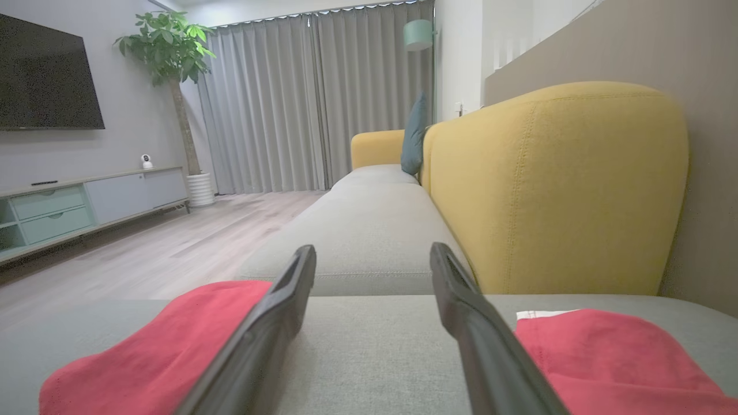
Tell me the distance from the viewpoint to the point at column 307, row 196. Roughly is fine. Spell it out.
Answer:
Three hundred thirty-five centimetres.
Distance between the point at column 307, row 196 and the point at column 72, row 293 please
Roughly is fine. Spell it out.
Answer:
Two hundred twenty-six centimetres.
From the camera's viewpoint, is the point at column 65, row 229 closer in than the point at column 517, row 358?
Answer:
No.
